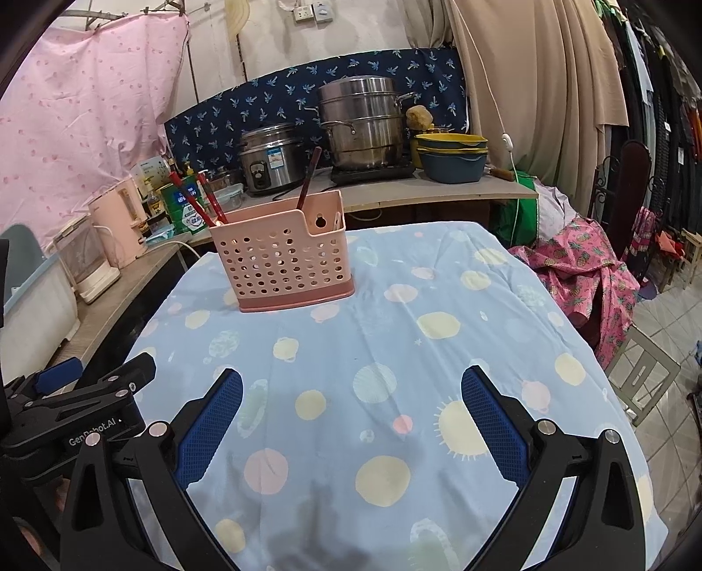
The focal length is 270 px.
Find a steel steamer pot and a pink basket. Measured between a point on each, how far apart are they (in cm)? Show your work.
Steel steamer pot: at (362, 116), depth: about 70.6 cm
Pink basket: at (284, 256), depth: about 35.3 cm
Gap in the image plane: about 51.2 cm
Depth gap = 70.6 - 35.3 = 35.3 cm
Distance = sqrt(gap in the image plane^2 + depth gap^2) = sqrt(51.2^2 + 35.3^2) = 62.2 cm
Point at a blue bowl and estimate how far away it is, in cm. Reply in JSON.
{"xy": [449, 169], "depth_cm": 70.9}
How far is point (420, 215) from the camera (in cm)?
80.4
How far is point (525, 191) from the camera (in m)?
0.653
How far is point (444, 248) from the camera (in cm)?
48.0
